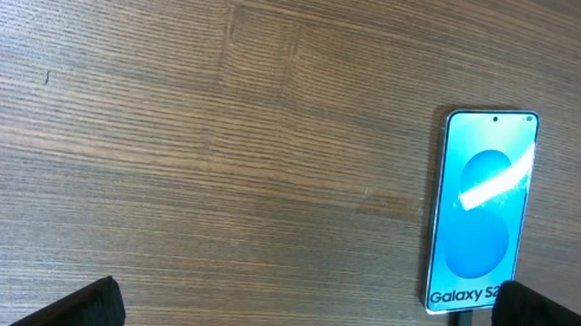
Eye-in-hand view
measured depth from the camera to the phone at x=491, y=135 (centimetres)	25.1
